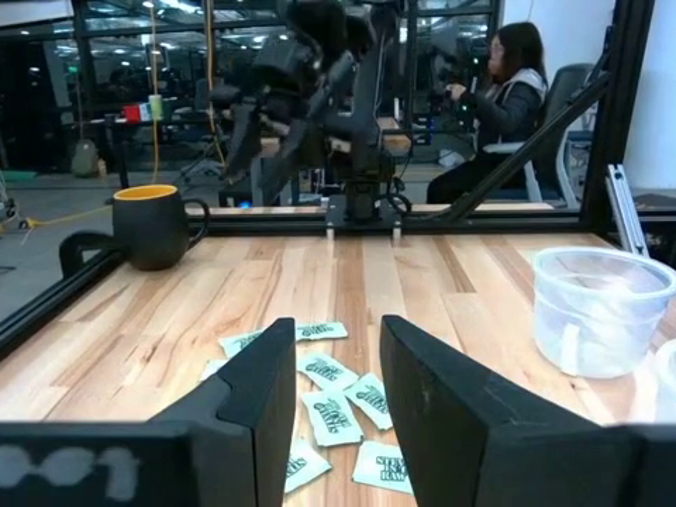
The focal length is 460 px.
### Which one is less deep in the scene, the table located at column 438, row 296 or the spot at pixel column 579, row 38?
The table located at column 438, row 296.

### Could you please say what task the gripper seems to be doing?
Picking up small sweetener packets

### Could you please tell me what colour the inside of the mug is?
Yellow-orange

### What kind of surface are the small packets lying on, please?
A light wooden tabletop

